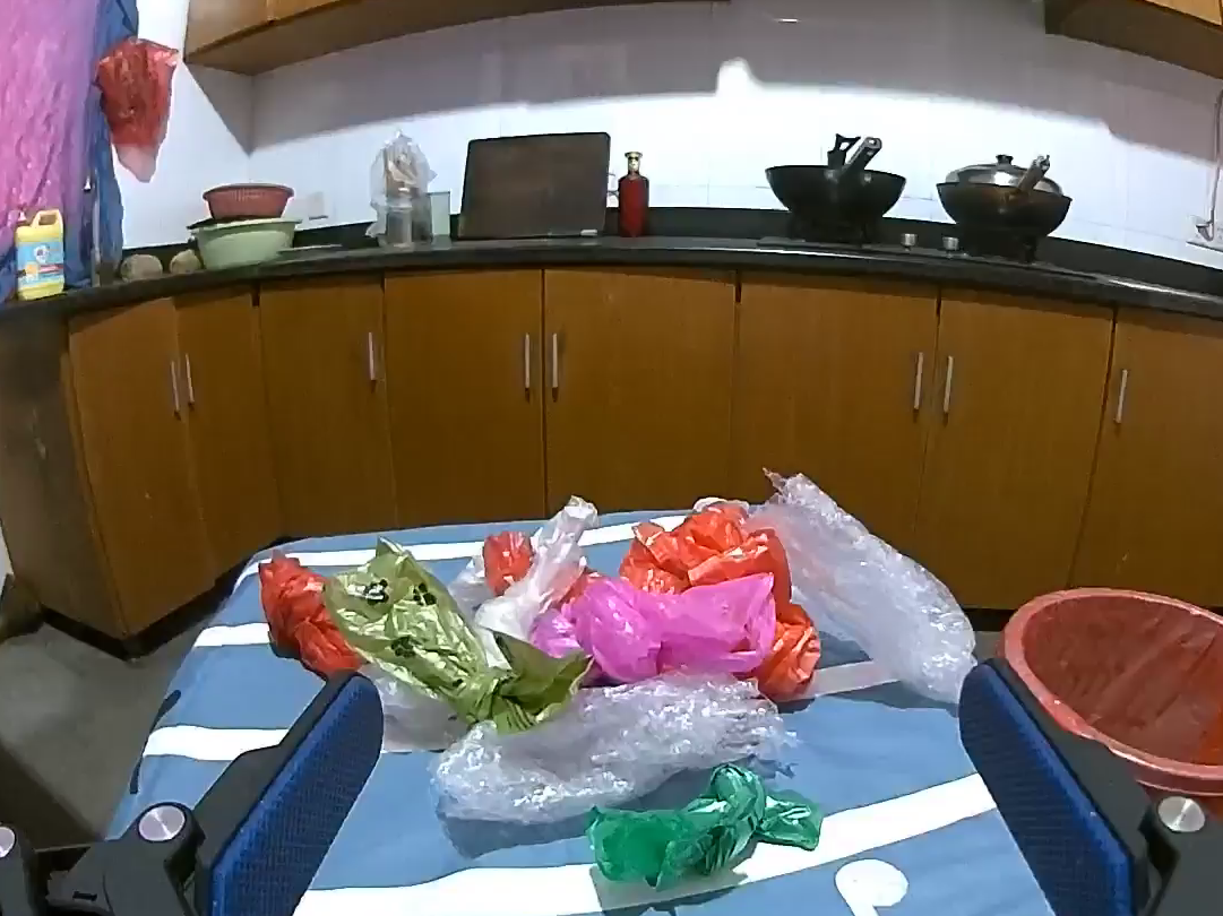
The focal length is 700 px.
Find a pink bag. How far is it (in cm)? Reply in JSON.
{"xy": [703, 631], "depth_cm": 34.7}
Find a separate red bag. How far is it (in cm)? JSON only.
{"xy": [293, 605], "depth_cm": 42.0}
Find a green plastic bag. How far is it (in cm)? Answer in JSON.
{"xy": [664, 845], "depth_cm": 26.4}
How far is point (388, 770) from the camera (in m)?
0.340
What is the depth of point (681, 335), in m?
1.314
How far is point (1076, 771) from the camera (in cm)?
7.1
